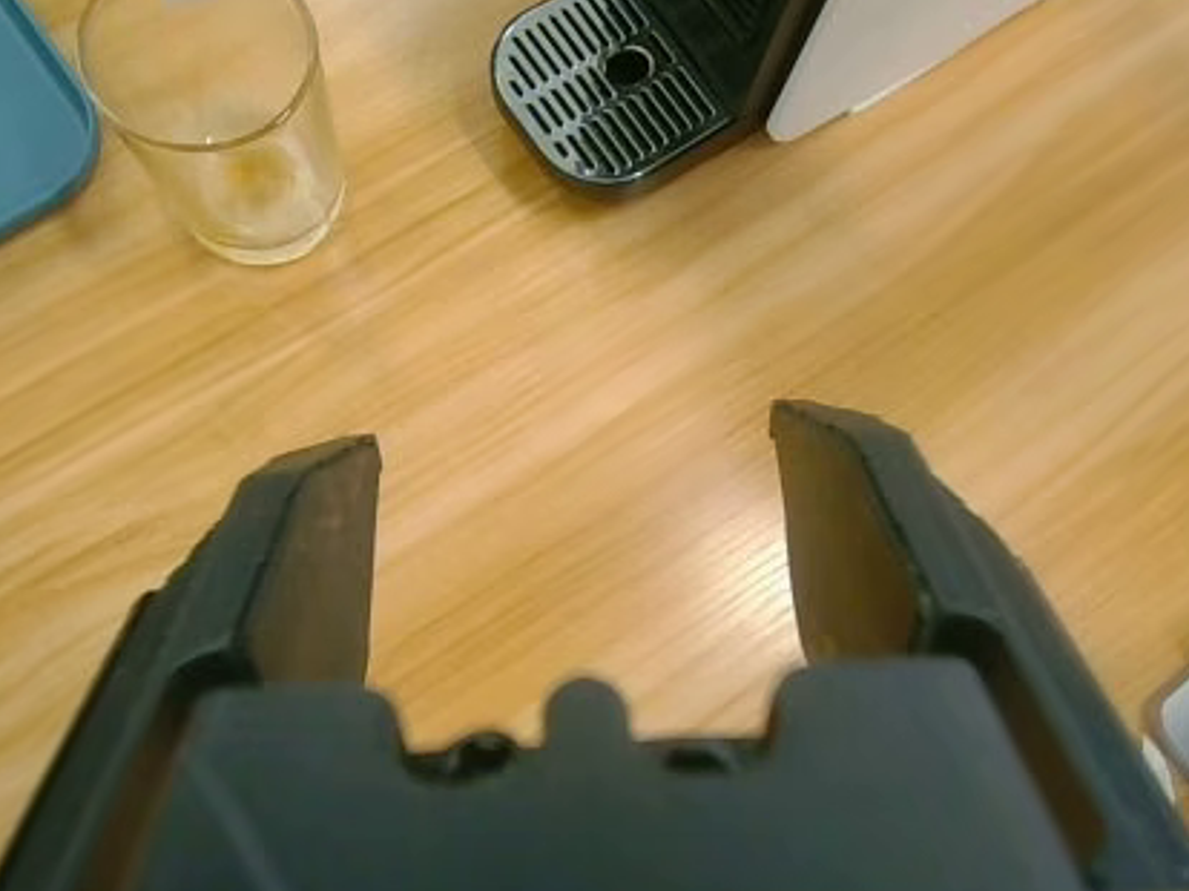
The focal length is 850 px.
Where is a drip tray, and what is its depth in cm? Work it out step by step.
Position in the image: (593, 84)
Edge pixels: (534, 7), (665, 171)
Apparent span = √((665 - 534)² + (171 - 7)²) = 210 px
True span ≈ 8.5 cm
Distance from the camera = focal length · true span / apparent span = 850 · 8.5 / 210 = 34.4 cm
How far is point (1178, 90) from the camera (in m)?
0.392
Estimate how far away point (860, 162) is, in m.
0.369
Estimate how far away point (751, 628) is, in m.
0.327
